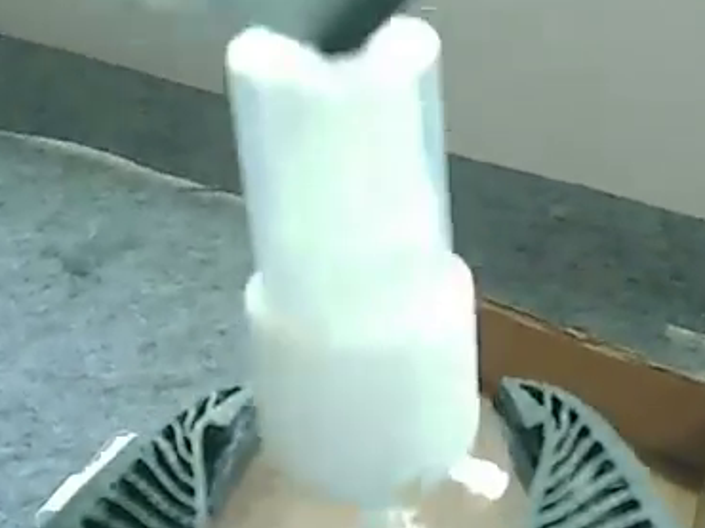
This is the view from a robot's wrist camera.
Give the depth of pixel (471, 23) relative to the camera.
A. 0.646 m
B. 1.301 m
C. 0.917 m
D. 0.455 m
D

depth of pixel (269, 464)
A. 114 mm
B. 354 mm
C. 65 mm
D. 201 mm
A

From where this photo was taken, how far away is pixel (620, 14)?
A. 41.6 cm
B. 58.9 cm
A

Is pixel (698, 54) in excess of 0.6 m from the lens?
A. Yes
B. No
B

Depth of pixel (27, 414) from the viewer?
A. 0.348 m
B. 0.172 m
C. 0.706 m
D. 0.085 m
A

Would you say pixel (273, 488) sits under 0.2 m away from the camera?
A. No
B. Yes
B

